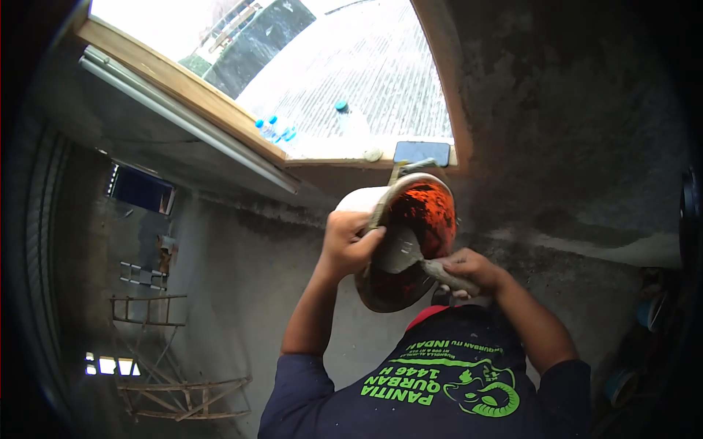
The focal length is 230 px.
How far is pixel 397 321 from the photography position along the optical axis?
4.739 ft

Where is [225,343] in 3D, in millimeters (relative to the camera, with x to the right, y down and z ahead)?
(-1451, 1375, 2033)

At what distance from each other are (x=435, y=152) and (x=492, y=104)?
36.0 centimetres

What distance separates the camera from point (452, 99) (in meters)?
0.32

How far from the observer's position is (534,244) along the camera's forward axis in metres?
1.04

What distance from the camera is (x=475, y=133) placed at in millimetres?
377

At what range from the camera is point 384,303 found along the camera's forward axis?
43.7 cm

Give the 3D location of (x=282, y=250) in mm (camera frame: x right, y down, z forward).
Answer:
(-624, 240, 1968)

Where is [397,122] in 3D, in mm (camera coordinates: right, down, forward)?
(390, -854, 1736)

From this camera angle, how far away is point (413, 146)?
25.32 inches

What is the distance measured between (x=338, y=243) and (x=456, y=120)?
319mm

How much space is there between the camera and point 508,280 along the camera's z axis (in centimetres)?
33.9

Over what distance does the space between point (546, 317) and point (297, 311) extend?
1.563ft

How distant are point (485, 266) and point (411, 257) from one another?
0.477ft

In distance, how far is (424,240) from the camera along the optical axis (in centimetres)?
55.7

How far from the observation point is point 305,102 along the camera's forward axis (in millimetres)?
2423
